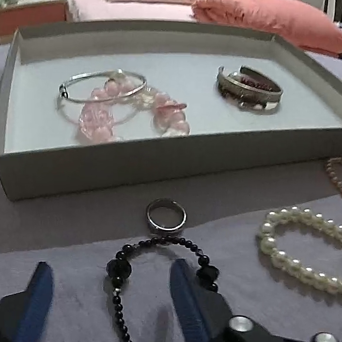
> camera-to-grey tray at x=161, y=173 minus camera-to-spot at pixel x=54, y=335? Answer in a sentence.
The grey tray at x=161, y=173 is farther by 0.066 metres.
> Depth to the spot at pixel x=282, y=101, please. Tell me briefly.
Somewhere near 0.283 metres.
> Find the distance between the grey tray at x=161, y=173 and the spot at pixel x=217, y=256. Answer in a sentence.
My estimate is 0.055 metres.
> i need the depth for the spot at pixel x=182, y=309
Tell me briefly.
Maybe 0.094 metres.
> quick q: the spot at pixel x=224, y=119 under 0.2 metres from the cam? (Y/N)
N
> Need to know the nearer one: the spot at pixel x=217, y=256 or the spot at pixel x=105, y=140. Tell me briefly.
The spot at pixel x=217, y=256, by the look of it.
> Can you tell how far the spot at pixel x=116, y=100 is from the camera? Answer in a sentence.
The spot at pixel x=116, y=100 sits about 0.220 metres away.
